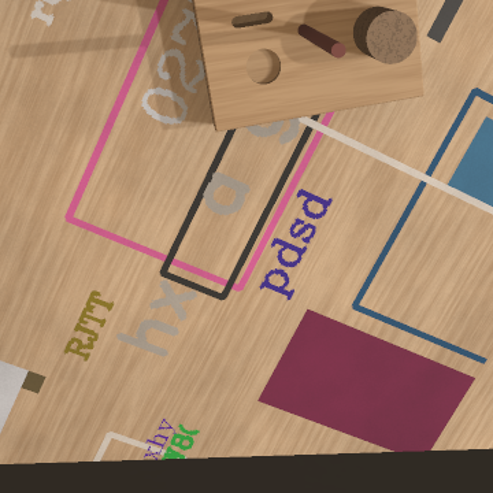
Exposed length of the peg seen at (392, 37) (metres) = 0.02
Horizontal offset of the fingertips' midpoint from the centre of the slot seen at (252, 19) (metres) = 0.04
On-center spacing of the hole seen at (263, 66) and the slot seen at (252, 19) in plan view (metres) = 0.02
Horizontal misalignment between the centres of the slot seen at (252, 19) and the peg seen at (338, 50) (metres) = 0.02
